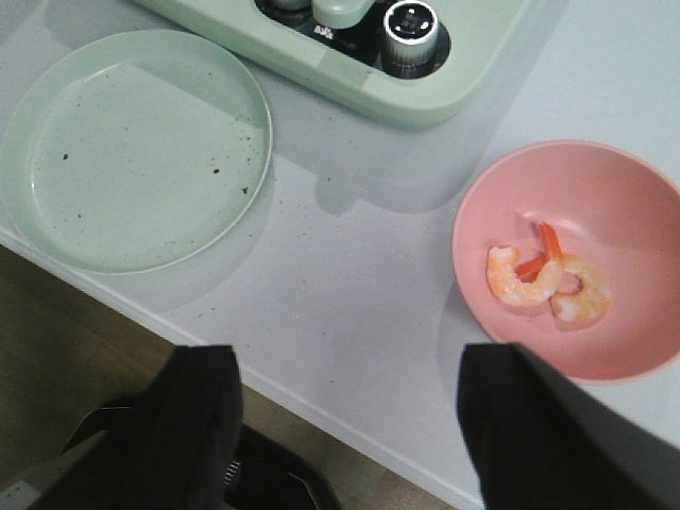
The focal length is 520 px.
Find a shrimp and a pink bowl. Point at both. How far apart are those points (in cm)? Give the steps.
Shrimp: pixel (587, 305), depth ≈ 30.7 cm
Pink bowl: pixel (612, 209), depth ≈ 31.1 cm
Difference across the image ≈ 5.9 cm
Depth difference = 31.1 - 30.7 = 0.4 cm
Total distance = √(difference across the image² + depth difference²) = √(5.9² + 0.4²) = 5.9 cm
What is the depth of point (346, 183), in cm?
35.7
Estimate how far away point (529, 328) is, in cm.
30.8
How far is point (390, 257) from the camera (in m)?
0.339
